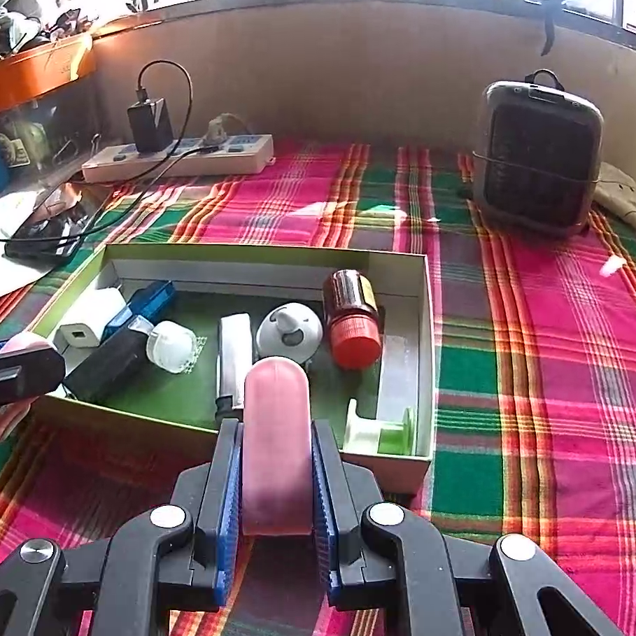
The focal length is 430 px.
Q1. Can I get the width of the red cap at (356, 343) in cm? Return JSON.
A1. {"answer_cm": 2.6}

